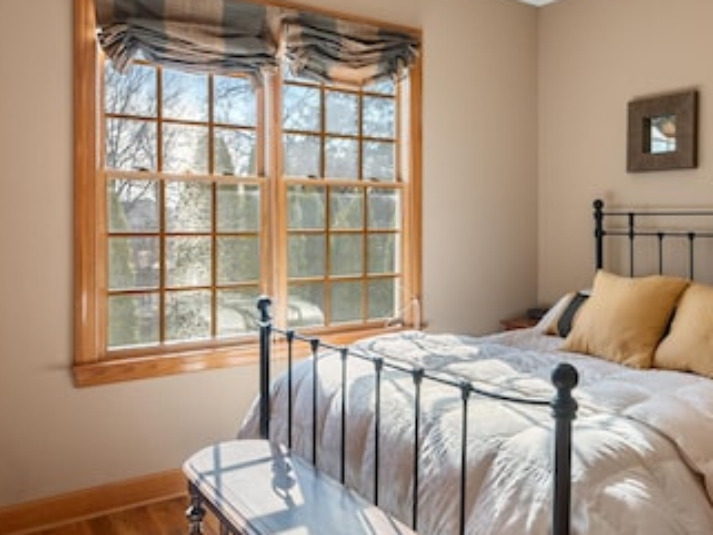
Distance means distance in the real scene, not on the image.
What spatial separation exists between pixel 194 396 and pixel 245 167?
3.61 ft

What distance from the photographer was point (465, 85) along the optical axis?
3950 millimetres

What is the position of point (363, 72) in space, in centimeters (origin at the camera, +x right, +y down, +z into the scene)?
(5, -105, 352)

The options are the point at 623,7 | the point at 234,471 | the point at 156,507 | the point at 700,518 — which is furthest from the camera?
the point at 623,7

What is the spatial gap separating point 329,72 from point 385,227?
0.91 m

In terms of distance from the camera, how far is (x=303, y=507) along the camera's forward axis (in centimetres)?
181

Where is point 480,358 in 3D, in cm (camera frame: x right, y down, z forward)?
(50, 35, 268)

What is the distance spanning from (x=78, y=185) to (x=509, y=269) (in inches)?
99.7

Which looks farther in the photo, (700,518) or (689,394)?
(689,394)

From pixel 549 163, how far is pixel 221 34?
87.9 inches

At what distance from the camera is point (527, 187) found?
427 cm

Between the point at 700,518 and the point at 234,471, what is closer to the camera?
the point at 700,518

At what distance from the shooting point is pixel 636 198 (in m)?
3.70

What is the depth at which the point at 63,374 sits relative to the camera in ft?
9.62

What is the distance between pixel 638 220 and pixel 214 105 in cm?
238

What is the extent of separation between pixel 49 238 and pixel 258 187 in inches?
37.6

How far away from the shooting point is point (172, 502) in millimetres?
3118

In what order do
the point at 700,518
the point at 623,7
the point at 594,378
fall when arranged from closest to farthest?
the point at 700,518 → the point at 594,378 → the point at 623,7

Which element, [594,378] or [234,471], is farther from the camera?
[594,378]

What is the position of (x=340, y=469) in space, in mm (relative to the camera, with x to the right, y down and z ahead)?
(-39, 637, 2216)

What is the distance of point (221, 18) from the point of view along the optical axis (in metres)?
3.10

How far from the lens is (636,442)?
173cm

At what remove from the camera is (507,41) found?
4.12 m
